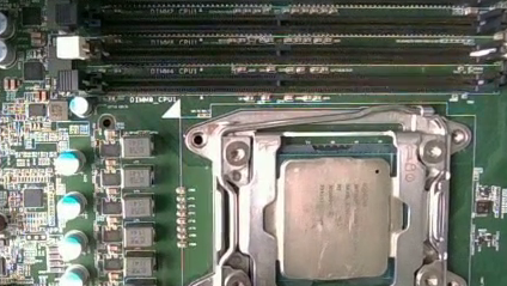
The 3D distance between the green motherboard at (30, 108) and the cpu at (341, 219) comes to 11.6 cm.
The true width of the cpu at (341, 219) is 4.0 cm.
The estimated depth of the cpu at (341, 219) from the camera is 16.6 cm.
